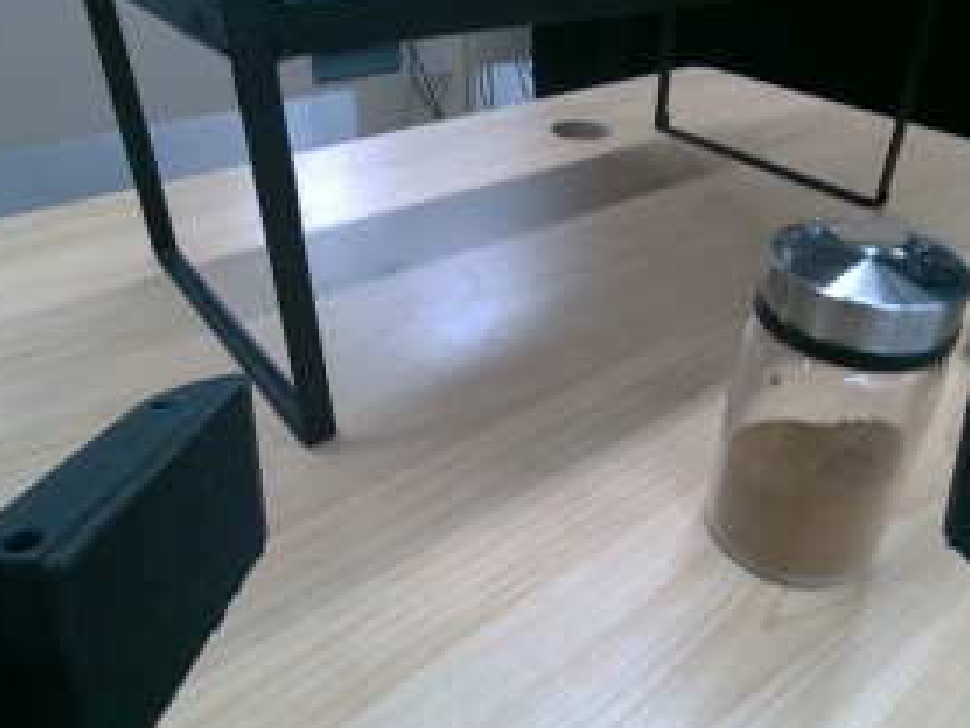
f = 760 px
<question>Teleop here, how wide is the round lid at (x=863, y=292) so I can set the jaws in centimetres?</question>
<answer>5.3</answer>
